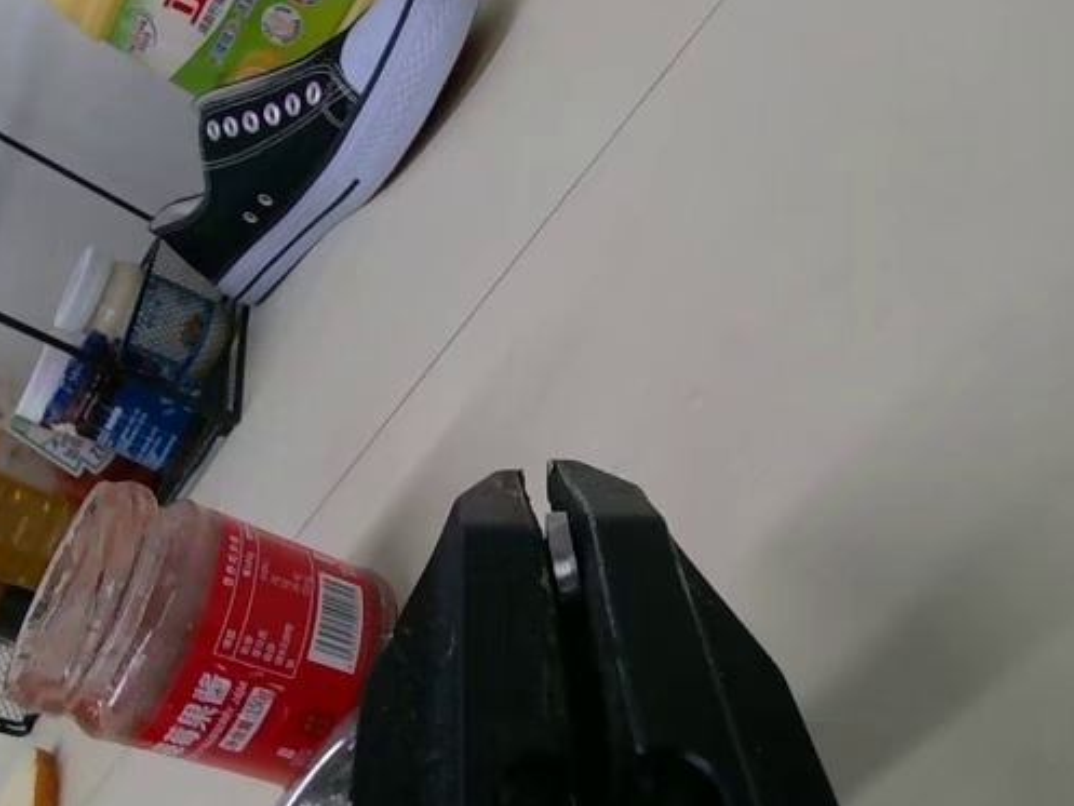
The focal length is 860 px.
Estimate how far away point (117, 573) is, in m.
0.183
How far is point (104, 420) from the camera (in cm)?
46.3
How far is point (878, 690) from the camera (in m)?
0.110
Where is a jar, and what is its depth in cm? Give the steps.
Location: (197, 638)
Edge pixels: (158, 750), (248, 523)
Span in the image = √((248 − 158)² + (750 − 523)²) = 244 px
Real span ≈ 5.4 cm
Distance from the camera = focal length × real span / span in the image = 860 × 5.4 / 244 = 19.0 cm
